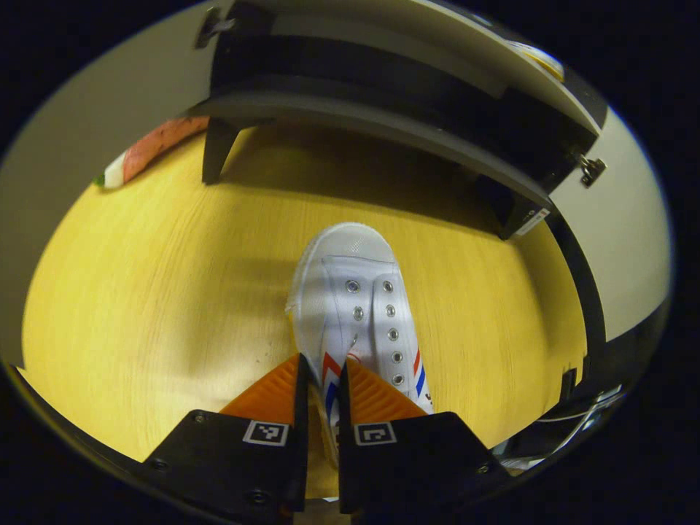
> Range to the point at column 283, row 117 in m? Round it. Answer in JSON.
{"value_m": 0.15}
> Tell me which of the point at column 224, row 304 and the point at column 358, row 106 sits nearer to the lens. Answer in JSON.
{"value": "point at column 224, row 304"}
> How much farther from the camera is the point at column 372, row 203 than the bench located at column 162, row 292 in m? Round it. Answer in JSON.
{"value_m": 0.14}
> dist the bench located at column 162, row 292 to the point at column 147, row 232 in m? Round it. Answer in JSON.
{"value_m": 0.08}
